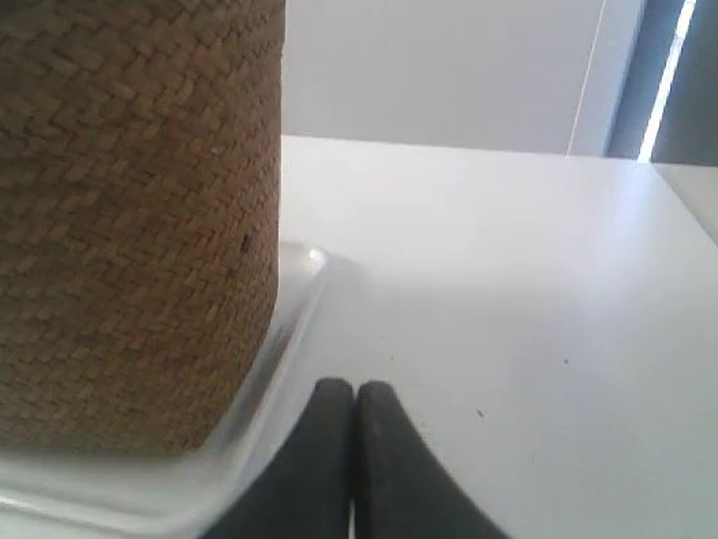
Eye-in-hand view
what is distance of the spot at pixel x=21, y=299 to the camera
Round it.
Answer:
0.25m.
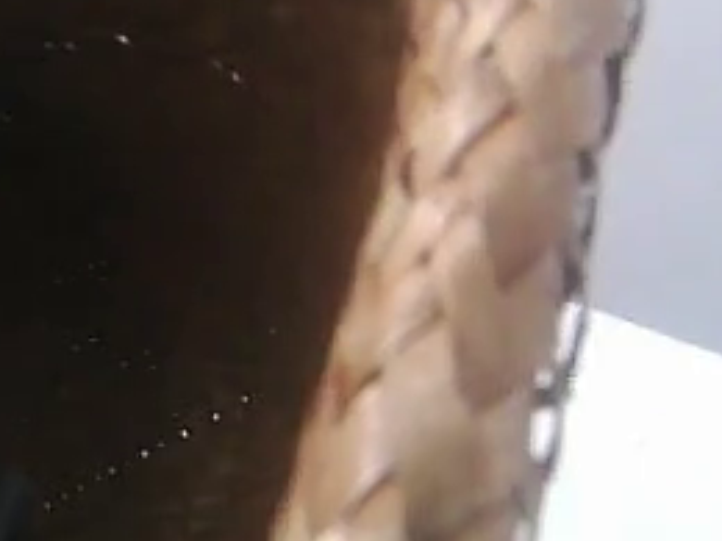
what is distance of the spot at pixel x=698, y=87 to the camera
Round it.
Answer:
0.67m.
